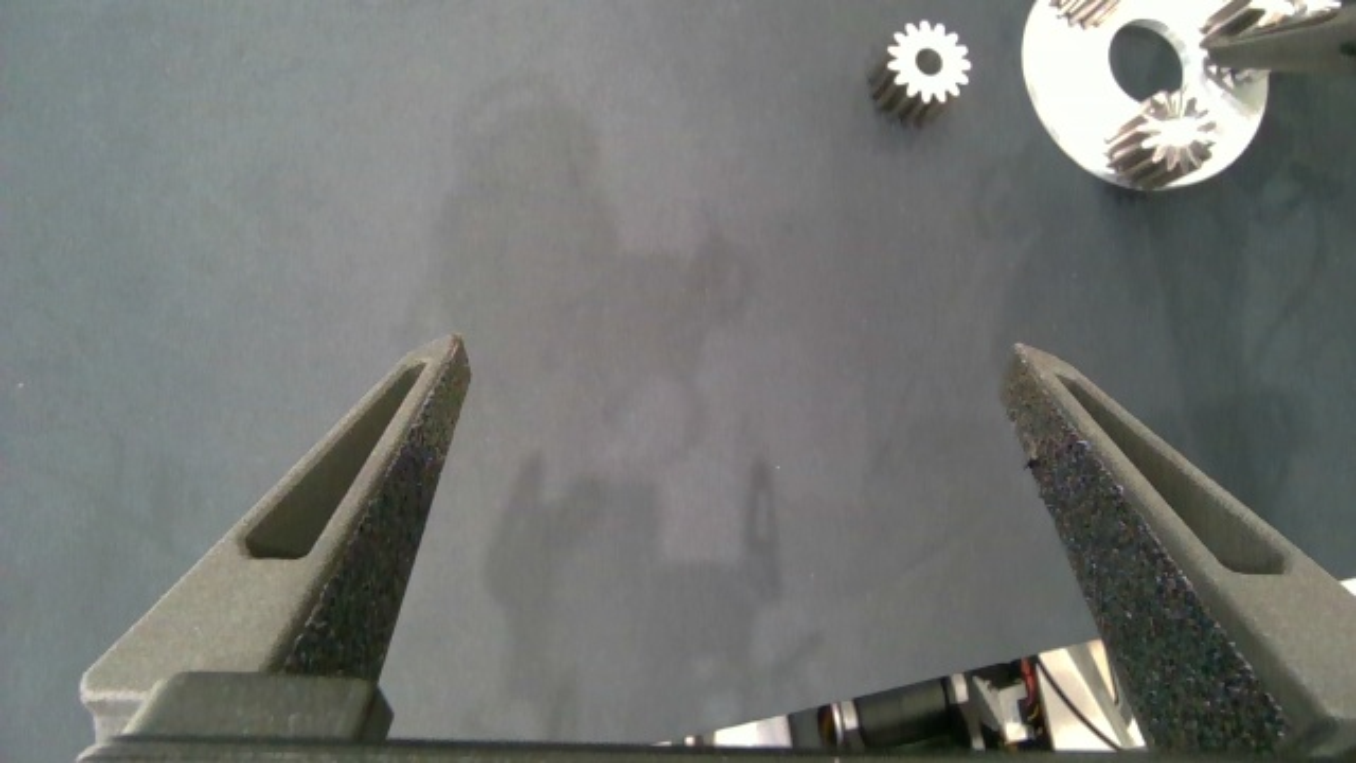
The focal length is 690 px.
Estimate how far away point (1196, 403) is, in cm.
36.2
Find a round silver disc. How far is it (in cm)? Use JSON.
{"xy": [1085, 107], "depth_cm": 37.1}
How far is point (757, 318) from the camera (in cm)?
34.0
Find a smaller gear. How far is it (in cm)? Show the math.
Location: (920, 77)
Edges: (888, 54), (958, 95)
Size in the image = √((958 - 888)² + (95 - 54)²) = 81 px
Actual size ≈ 4.0 cm
Depth = focal length × actual size / size in the image = 690 × 4.0 / 81 = 34.1 cm
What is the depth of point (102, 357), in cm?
30.3
